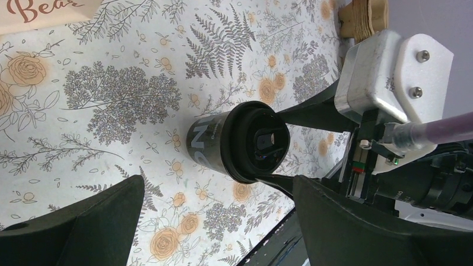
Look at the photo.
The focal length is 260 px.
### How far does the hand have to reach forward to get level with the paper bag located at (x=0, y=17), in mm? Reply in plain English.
Along the tool axis, the paper bag located at (x=0, y=17) sits beyond the tool tip by 128 mm.

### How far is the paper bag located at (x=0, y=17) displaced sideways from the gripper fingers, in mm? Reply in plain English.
I need to move sideways to line up with the paper bag located at (x=0, y=17), and the move is 177 mm to the left.

